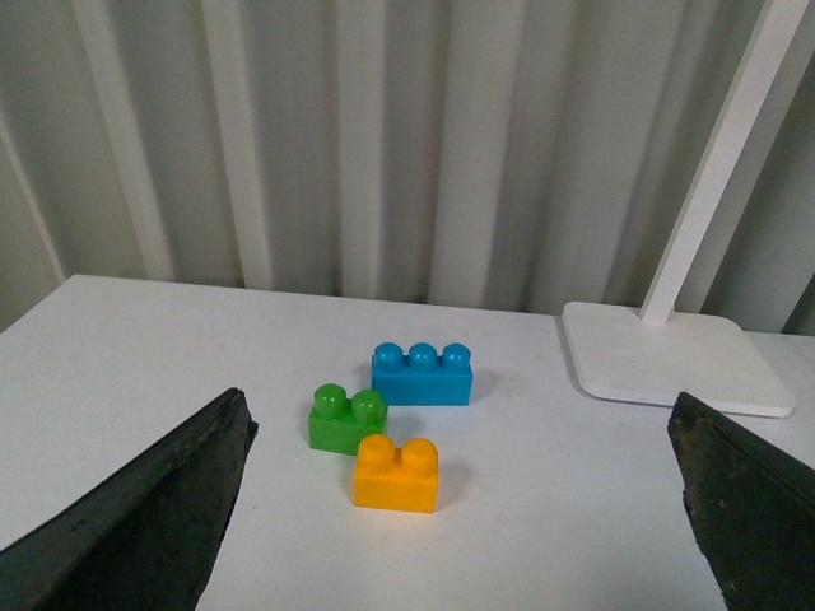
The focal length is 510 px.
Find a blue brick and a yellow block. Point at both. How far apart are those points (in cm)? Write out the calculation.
Blue brick: pixel (420, 376), depth ≈ 48.1 cm
Yellow block: pixel (395, 477), depth ≈ 38.4 cm
Difference across the image ≈ 6.9 cm
Depth difference = 48.1 − 38.4 = 9.7 cm
Total distance = √(difference across the image² + depth difference²) = √(6.9² + 9.7²) = 11.9 cm
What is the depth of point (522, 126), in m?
0.593
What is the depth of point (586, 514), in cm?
40.8
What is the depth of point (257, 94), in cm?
57.4
